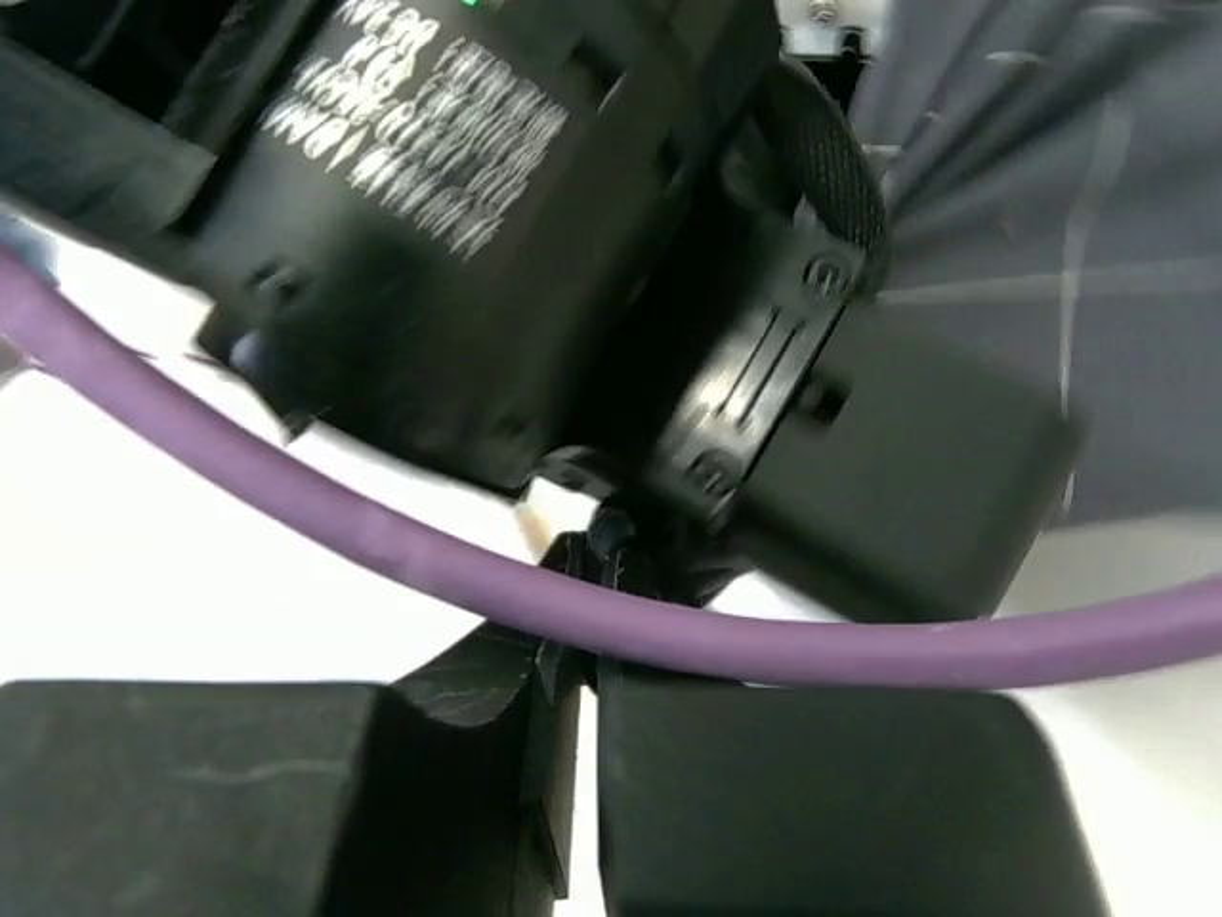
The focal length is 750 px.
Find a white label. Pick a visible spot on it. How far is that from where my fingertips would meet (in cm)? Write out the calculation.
Where the fingertips would meet: pixel (595, 558), depth ~ 14.9 cm
White label: pixel (447, 153), depth ~ 7.9 cm
Ahead = object depth - fingertip depth = 7.9 - 14.9 = -7.0 cm
Right of the fingertips ~ -1.3 cm
Down from the fingertips ~ -5.2 cm
Distance = sqrt(ahead**2 + right**2 + down**2) = sqrt((-7.0)**2 + (-1.3)**2 + (-5.2)**2) = 8.8 cm
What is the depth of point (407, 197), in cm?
7.8
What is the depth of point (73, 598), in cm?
46.7
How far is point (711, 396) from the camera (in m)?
0.121
